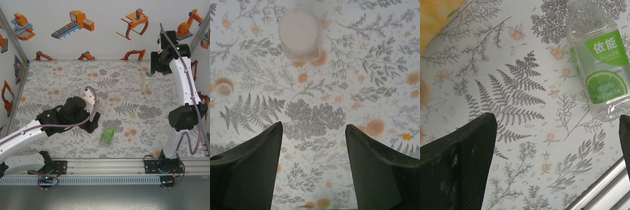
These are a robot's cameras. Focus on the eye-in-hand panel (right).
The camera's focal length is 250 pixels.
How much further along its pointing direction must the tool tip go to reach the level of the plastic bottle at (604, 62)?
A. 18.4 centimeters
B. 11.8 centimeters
B.
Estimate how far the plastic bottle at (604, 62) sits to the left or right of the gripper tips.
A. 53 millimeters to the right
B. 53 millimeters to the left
A.
